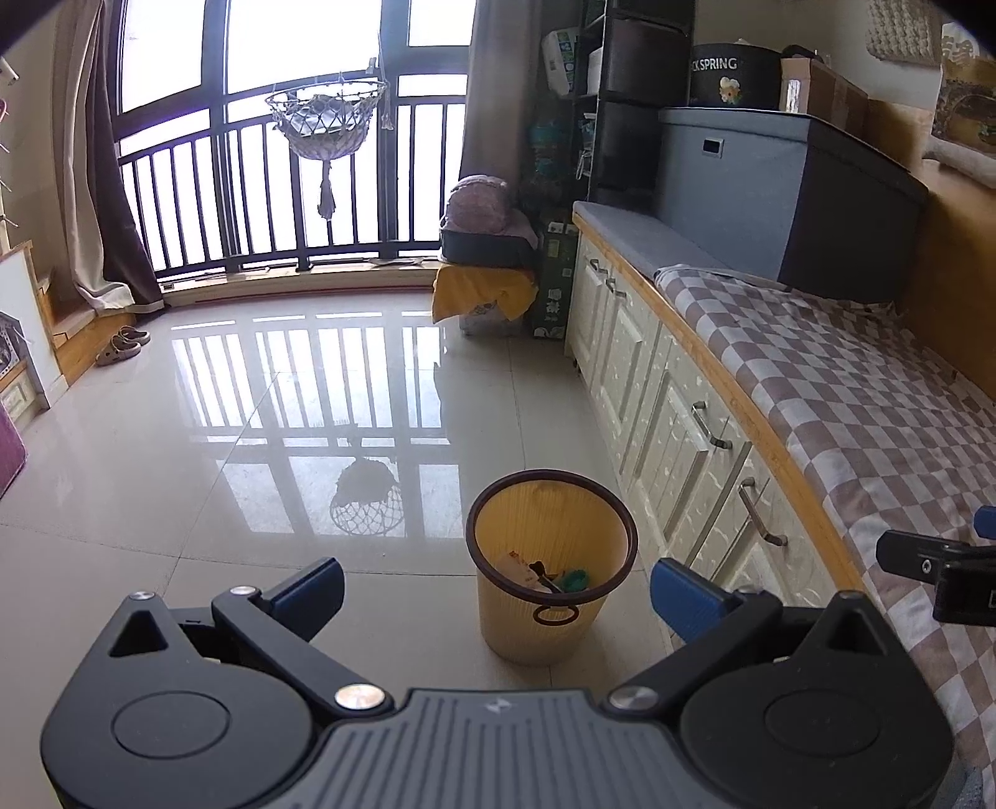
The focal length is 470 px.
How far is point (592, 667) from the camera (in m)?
0.74
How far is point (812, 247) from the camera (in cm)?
63.7
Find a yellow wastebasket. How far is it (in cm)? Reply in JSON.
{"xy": [551, 563], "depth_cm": 85.3}
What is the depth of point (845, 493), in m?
0.32
